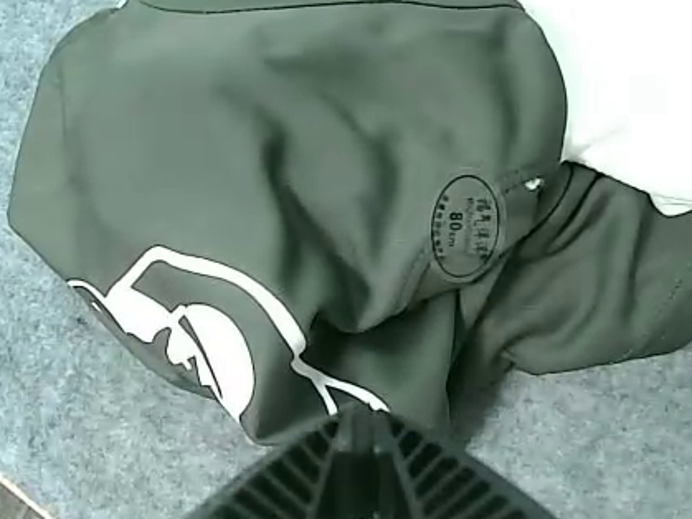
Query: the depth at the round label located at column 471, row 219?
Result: Somewhere near 229 mm.
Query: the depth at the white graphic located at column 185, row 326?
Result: Somewhere near 244 mm.
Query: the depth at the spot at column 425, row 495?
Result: Somewhere near 103 mm.
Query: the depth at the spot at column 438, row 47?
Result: Somewhere near 234 mm.
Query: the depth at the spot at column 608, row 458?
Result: Somewhere near 255 mm.
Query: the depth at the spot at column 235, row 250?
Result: Somewhere near 226 mm.
